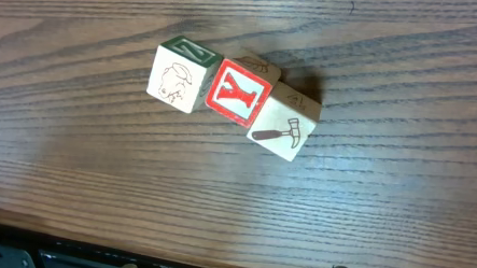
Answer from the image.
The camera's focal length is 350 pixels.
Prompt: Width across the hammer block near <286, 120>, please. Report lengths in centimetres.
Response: Around 2.9cm, I'd say.

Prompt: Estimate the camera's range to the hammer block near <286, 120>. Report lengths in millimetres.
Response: Close to 189mm.

